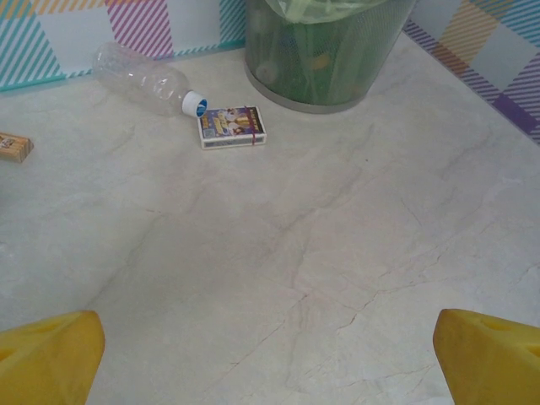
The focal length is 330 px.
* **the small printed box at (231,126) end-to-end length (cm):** 8.7
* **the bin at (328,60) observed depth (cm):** 42.5
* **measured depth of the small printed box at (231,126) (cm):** 44.8
